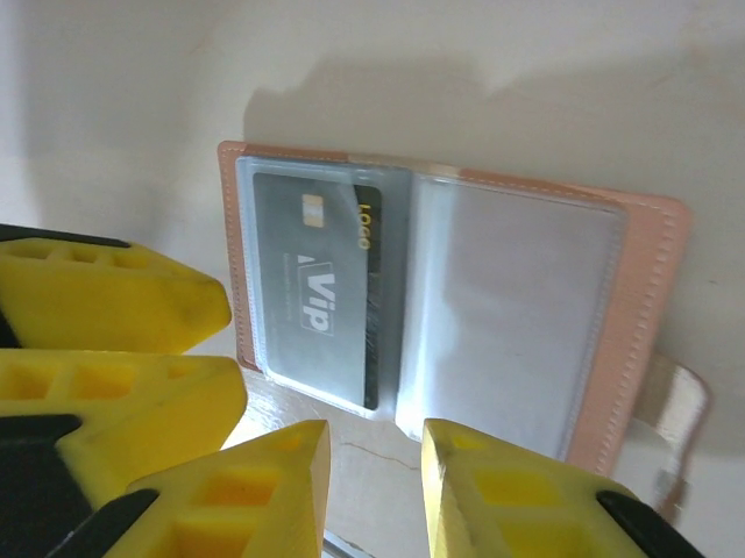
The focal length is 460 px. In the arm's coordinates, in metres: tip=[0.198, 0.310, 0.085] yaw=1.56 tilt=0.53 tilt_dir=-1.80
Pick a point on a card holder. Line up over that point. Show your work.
Card holder: at (520, 314)
Spot straight below the gripper: (476, 323)
Gap right in the picture ≈ 0.013 m
Gap up in the picture ≈ 0.004 m
Picture right, in the arm's axes = (cos(yaw), sin(yaw)) = (cos(1.56), sin(1.56)) = (0.011, 1.000)
Picture up, in the arm's axes = (-sin(yaw), cos(yaw)) = (-1.000, 0.011)
Move = gap right * picture right + gap up * picture up = 0.013 * (0.011, 1.000) + 0.004 * (-1.000, 0.011) = (-0.004, 0.013) m
Goal = tip + move = (0.198, 0.310) + (-0.004, 0.013) = (0.194, 0.323) m
Distance to move = sqrt((-0.004)^2 + 0.013^2) = 0.014 m
Lined up before moving (within 0.02 m)? 0.014 < 0.02, so yes
